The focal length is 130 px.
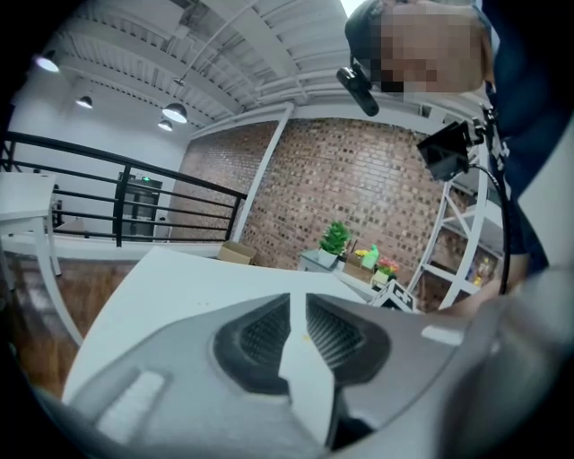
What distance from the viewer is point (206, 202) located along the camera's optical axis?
142.8cm

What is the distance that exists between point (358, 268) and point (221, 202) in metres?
2.432

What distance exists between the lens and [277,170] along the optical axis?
5.703ft

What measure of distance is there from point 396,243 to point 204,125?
526.5 cm

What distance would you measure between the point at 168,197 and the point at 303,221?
571.3 cm

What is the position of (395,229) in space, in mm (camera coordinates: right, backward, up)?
(948, -1044, -34)

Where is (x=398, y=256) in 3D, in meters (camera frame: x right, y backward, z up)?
(0.963, -1.007, -0.284)

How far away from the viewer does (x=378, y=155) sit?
1150mm

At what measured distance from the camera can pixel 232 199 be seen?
2166mm

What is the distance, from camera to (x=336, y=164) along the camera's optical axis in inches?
53.63

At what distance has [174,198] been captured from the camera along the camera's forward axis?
3.919m

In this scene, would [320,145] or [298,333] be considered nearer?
[298,333]

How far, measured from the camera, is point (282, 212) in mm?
1644

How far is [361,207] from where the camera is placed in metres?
1.214

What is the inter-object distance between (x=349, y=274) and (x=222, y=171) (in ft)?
8.973

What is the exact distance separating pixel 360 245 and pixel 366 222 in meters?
0.221

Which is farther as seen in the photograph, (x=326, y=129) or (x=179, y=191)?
(x=179, y=191)

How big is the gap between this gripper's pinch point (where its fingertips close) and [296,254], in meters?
1.425

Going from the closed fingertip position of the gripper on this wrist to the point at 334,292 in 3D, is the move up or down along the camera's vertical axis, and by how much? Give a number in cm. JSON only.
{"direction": "down", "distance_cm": 22.2}

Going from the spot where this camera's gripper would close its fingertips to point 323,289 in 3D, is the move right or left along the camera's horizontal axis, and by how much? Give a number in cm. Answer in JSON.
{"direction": "right", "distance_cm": 12.1}

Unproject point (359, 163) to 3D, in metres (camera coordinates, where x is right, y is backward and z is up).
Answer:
(0.705, -1.244, 0.642)

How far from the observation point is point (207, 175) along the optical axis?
2.726 m

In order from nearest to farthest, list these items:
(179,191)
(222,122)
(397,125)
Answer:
(397,125)
(222,122)
(179,191)

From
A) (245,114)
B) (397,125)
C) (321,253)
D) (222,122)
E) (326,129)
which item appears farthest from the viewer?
(222,122)

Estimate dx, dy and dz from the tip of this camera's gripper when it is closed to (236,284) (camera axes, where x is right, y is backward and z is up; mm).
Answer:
(-163, -238, -115)

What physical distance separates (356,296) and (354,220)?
2.850ft

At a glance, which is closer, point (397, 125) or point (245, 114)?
point (397, 125)
